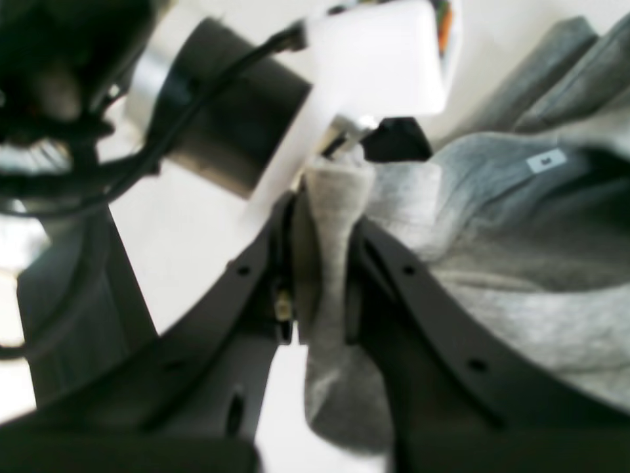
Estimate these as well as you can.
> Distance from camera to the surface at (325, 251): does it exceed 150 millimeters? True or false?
False.
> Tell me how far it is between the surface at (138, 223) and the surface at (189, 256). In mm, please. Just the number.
66
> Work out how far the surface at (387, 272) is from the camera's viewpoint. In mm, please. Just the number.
82
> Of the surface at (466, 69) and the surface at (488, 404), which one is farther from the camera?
surface at (466, 69)
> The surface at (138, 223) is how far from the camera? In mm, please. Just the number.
314
